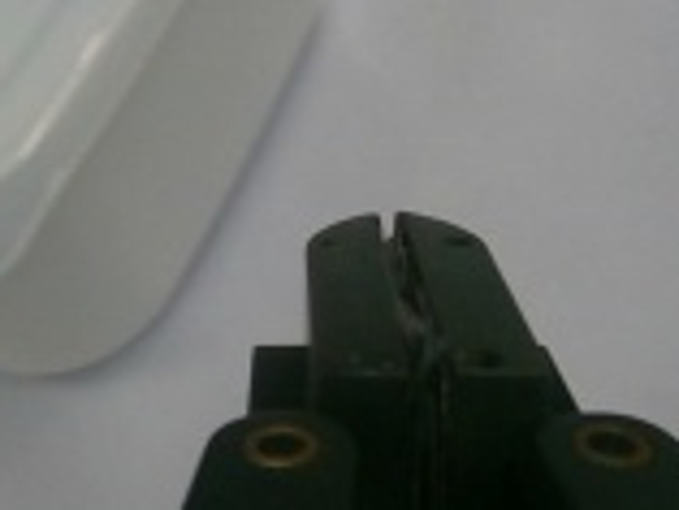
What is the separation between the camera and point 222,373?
6.88 inches

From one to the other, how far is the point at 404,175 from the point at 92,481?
0.274 feet

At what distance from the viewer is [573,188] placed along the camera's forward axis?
0.595ft

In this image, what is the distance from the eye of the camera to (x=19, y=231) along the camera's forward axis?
0.128 meters

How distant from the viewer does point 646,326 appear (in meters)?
0.166

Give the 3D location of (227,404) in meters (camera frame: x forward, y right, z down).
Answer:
(0.172, -0.021, 0.027)

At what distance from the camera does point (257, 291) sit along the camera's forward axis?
0.182m

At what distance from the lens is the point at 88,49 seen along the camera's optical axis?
5.28 inches

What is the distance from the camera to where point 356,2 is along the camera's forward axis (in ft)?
0.701

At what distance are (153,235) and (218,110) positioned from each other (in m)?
0.028

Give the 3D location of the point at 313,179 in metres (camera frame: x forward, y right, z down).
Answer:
(0.192, -0.005, -0.015)

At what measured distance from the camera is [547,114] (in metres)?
0.190

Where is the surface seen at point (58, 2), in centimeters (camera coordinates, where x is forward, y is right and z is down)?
(14.0, -4.3, -3.8)

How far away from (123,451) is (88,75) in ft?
0.240

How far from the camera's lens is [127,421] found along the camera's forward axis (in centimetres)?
17.5
